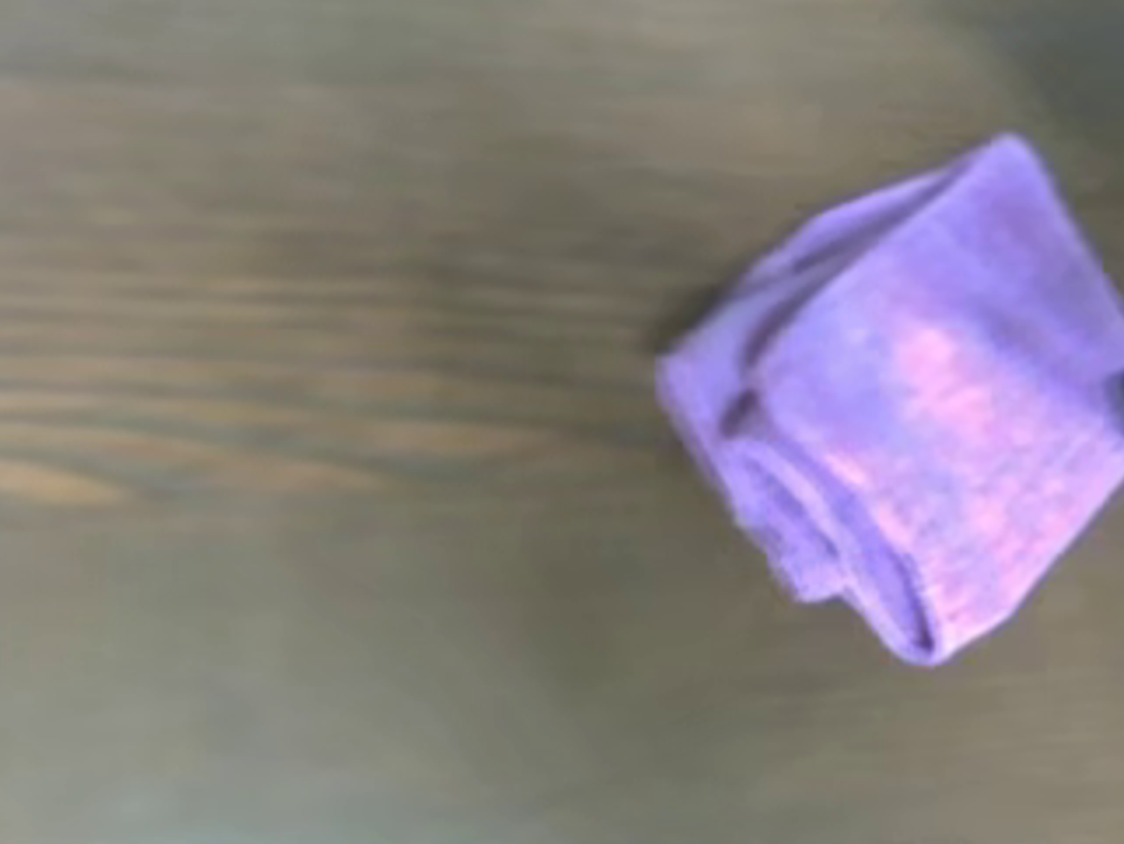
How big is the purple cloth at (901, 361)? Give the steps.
Real span ≈ 14.1 cm
Endpoints: (809, 222), (1042, 571)
Apparent span = √((1042 − 809)² + (571 − 222)²) = 420 px
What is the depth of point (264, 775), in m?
0.315
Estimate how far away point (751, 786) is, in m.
0.340
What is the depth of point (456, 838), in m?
0.320
